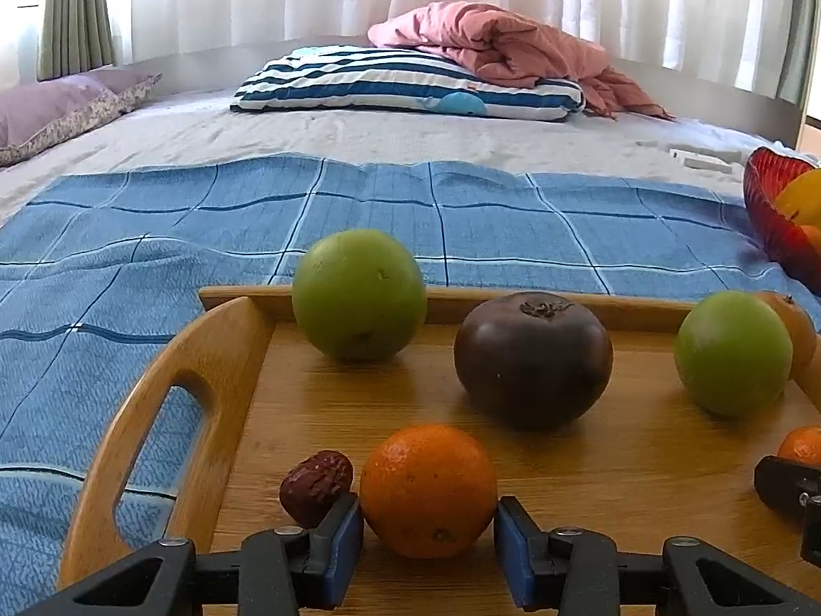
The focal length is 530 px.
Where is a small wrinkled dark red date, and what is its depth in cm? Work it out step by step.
Location: (318, 482)
Edge pixels: (289, 514), (343, 454)
Span in pixels = √((343 - 289)² + (514 - 454)²) = 81 px
Physical span ≈ 2.7 cm
Distance = focal length · physical span / span in pixels = 530 · 2.7 / 81 = 17.7 cm
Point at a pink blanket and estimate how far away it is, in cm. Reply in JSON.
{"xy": [511, 49], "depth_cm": 88.5}
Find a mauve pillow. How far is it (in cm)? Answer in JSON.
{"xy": [23, 120], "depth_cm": 76.3}
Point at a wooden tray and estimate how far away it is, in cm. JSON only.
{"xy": [648, 469], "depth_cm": 20.1}
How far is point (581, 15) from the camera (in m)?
1.237
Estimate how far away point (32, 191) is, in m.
0.530
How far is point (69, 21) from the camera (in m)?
0.939
